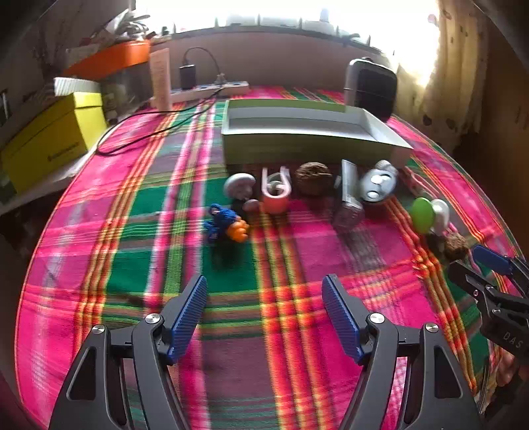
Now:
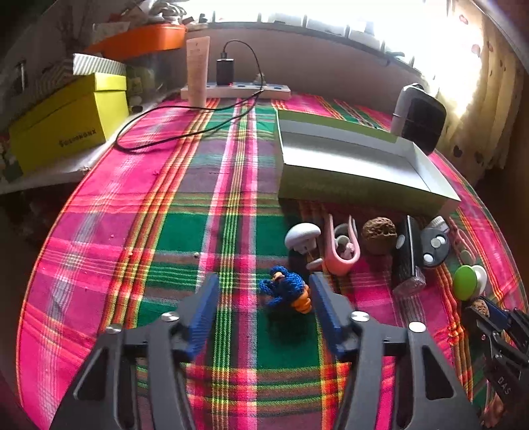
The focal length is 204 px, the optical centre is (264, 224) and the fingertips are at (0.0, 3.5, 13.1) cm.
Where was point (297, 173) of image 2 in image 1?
[236, 141]
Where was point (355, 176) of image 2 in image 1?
[290, 135]
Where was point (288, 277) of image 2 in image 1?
[221, 210]
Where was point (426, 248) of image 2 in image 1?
[369, 186]
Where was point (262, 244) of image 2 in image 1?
[209, 198]
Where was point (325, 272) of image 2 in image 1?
[263, 212]
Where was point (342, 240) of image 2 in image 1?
[275, 184]
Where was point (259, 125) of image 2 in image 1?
[216, 117]
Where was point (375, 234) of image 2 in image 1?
[306, 176]
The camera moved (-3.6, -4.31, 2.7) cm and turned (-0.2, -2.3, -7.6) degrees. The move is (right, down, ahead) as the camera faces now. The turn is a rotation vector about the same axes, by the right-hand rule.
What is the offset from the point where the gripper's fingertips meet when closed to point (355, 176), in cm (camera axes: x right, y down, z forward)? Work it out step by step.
Same point in image 1: (290, 135)
Lens distortion: too large to triangulate
Depth ≈ 15.5 cm
Right of the camera ≈ 7.6 cm
Down from the camera ≈ -4.0 cm
Offset = (right, down, depth) - fingertips = (7.6, -4.0, 15.5) - (0.0, 3.5, 13.1) = (7.6, -7.5, 2.4) cm
Between the fingers? no
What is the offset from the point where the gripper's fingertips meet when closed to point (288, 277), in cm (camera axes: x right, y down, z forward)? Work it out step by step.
Same point in image 1: (221, 210)
Lens distortion: small
Without the rotation = (221, 210) rotated by (0.2, 2.3, 7.6) degrees = (232, 204)
Shift in y = 204 - 277 = -73 px
Pixels from centre = 204 - 224 = -20 px
Depth = (focal length * move down - pixels from centre * move ahead) / shift = (204 * (-4.31) - (-20) * 2.7) / (-73) = (-879.24 - (-54)) / (-73) = -825.24 / (-73) = 11.3 cm
Right of the camera = (x - centre x) * depth / focal length = (288 - 264) * 11.3 / 204 = 1.3 cm
Down from the camera = (y - centre y) * depth / focal length = (277 - 224) * 11.3 / 204 = 2.9 cm
Offset = (right, down, depth) - fingertips = (1.3, 2.9, 11.3) - (0.0, 3.5, 13.1) = (1.3, -0.6, -1.8) cm
Between the fingers? yes
